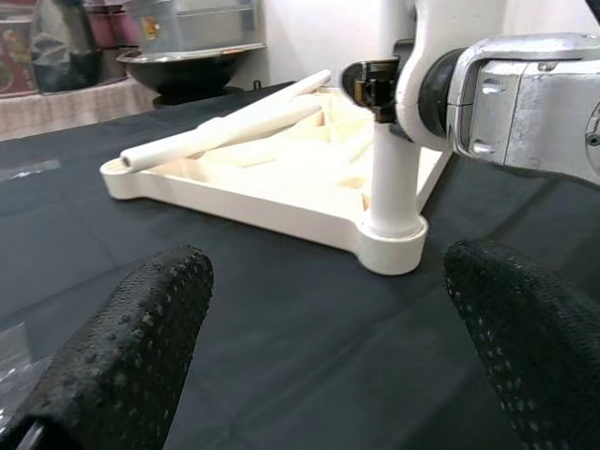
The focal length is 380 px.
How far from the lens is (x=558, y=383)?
0.209 feet

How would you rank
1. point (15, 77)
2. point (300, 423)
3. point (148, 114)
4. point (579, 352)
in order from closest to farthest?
1. point (579, 352)
2. point (300, 423)
3. point (148, 114)
4. point (15, 77)

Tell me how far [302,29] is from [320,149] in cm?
59.8

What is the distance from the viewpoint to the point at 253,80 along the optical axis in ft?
3.70

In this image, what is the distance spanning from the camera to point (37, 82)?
1.01m

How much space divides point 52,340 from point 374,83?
0.27 metres

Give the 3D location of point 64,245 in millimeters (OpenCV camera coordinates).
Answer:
(-229, 21, 360)

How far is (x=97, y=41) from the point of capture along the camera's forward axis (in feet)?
3.61

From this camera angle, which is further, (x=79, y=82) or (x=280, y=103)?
(x=79, y=82)

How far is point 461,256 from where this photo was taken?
0.312 feet

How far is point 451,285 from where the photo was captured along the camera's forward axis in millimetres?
100

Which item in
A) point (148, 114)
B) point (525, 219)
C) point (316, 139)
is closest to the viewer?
point (525, 219)

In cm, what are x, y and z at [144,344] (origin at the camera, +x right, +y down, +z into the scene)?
(-2.7, 2.0, 6.4)

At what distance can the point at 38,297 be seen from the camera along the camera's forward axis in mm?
294

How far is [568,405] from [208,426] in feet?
0.60

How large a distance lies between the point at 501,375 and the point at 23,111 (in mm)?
1257

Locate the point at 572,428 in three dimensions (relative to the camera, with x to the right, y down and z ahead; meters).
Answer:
(0.044, 0.034, 0.062)

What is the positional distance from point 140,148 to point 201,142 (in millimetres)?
71

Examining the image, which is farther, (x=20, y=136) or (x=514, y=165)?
(x=20, y=136)

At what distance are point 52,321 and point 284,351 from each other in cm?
17.2

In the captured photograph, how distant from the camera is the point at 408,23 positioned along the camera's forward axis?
219 millimetres

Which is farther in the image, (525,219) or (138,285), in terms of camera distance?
(525,219)

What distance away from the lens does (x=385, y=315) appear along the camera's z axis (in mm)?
265
